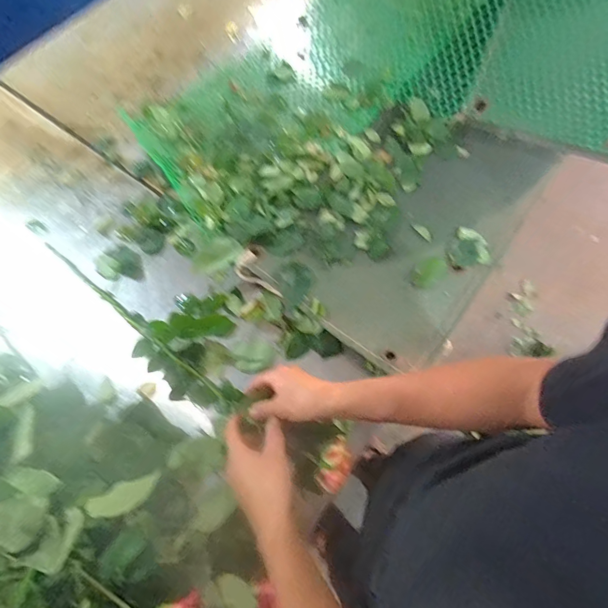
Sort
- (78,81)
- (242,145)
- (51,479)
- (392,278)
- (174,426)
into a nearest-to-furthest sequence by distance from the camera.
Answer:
(51,479), (174,426), (392,278), (242,145), (78,81)

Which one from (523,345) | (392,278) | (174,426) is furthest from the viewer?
(523,345)

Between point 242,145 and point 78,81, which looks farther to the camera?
point 78,81

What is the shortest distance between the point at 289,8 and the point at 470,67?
416mm

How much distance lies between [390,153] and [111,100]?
0.55 metres

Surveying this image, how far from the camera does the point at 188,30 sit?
815 mm

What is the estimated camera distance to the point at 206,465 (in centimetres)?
51.4

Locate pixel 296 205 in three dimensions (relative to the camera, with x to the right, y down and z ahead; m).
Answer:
(-0.014, -0.168, 0.652)

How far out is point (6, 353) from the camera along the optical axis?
560mm

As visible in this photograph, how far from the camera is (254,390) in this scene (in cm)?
51.5

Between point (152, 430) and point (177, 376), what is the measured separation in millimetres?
78

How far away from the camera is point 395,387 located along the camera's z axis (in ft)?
1.42

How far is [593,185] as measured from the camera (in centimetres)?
144.3

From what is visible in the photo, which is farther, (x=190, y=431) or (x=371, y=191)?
(x=371, y=191)

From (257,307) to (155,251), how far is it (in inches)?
7.80

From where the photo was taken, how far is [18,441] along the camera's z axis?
0.43 meters

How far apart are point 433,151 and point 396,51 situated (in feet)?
0.68

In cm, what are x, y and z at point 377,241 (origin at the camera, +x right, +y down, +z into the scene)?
(12.2, -10.3, 64.0)

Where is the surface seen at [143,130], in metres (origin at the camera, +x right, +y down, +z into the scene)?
(-0.295, -0.319, 0.706)

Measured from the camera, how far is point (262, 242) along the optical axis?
61.1cm

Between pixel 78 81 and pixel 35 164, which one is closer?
pixel 35 164

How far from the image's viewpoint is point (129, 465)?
1.585 feet

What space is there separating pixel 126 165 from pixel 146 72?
0.741 feet
